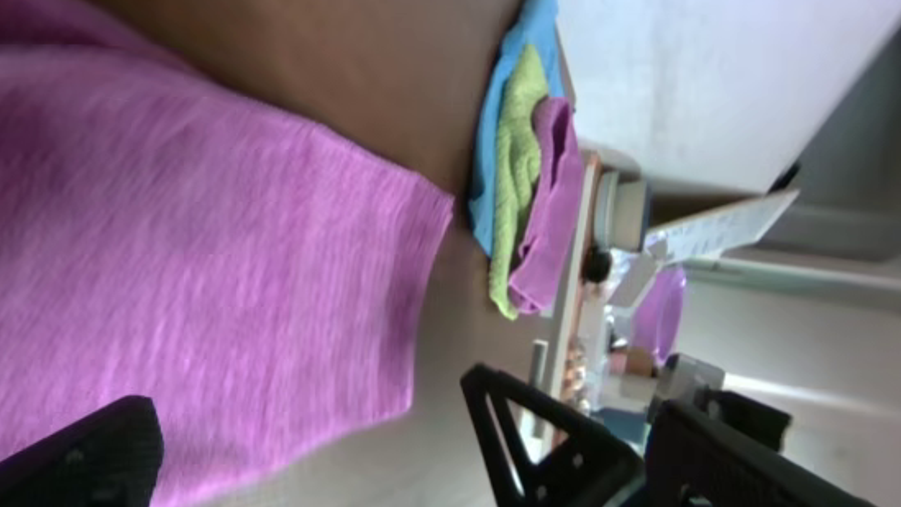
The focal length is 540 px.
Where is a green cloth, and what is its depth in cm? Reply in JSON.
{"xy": [527, 84], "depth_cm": 49.7}
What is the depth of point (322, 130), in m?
0.246
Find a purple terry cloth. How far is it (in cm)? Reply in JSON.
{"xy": [545, 245], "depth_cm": 56.7}
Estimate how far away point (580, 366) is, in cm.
117.0
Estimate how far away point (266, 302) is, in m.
0.233
